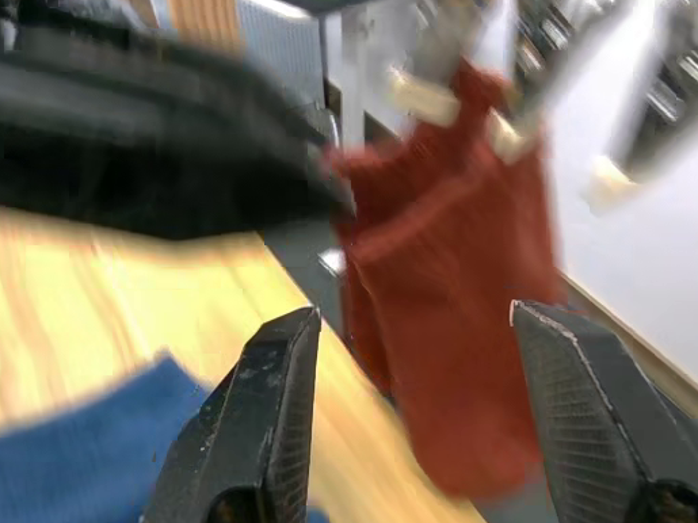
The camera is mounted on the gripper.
What's the z-distance of the spot at x=522, y=308 from the camera in centimeters? A rough figure will do. Return JSON. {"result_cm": 10}
Measure how much further back the spot at x=114, y=300 is relative to the spot at x=330, y=396. Answer in centimeters. A rough figure will do. Return JSON. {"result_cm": 6}
Q: distance between the spot at x=522, y=308 and the spot at x=114, y=300 in centimeters? A rough figure will do. Return JSON. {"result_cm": 34}
Of the spot at x=267, y=438 and the spot at x=63, y=386, which one is farther from the camera? Return JSON. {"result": "spot at x=63, y=386"}
Could you estimate how far the spot at x=16, y=465 is from the camera in centimeters? A rough figure will do. Return JSON. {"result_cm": 26}
I want to know how far the spot at x=285, y=400 is from the camera. Answer in centimeters. A rough figure will do. Return JSON. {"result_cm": 7}
